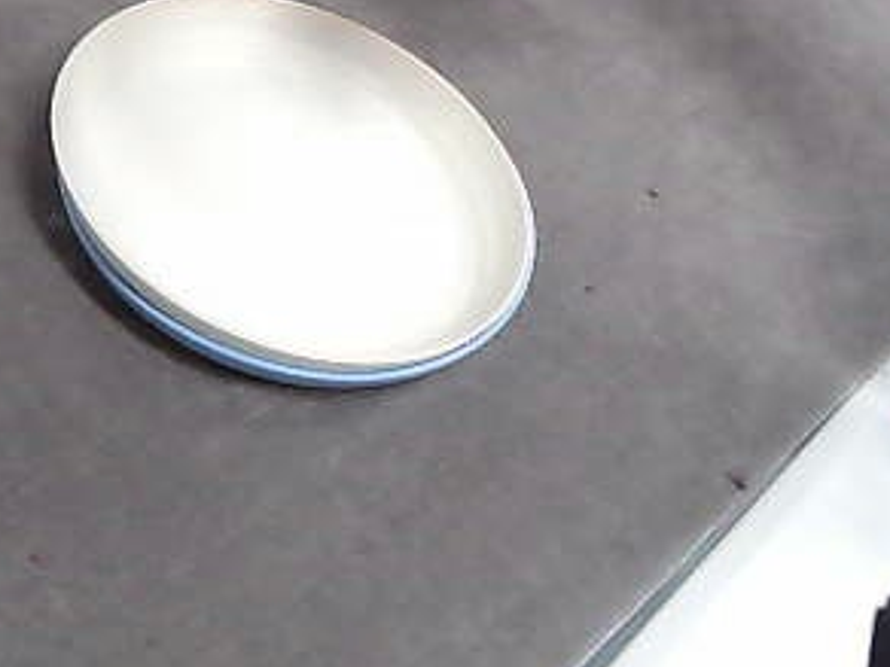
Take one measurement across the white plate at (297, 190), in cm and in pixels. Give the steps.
Actual size ≈ 20.4 cm
Edges: (67, 60), (512, 307)
Apparent size = √((512 - 67)² + (307 - 60)²) = 509 px
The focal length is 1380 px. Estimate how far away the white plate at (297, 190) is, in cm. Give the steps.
Depth = focal length × actual size / apparent size = 1380 × 20.4 / 509 = 55.3 cm
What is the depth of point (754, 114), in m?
0.729
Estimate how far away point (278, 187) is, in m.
0.581
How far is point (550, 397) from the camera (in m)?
0.565
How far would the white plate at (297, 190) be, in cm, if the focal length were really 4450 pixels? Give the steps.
Depth = focal length × actual size / apparent size = 4450 × 20.4 / 509 = 178.3 cm
